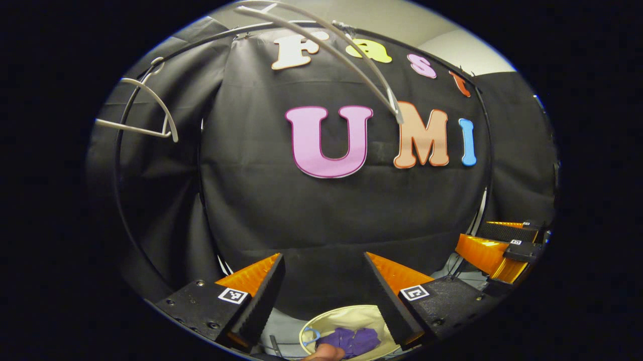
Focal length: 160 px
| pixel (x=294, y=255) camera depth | 523 mm |
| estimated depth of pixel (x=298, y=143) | 502 mm |
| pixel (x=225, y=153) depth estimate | 454 mm |
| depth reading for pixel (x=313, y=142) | 505 mm |
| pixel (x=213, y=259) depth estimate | 416 mm |
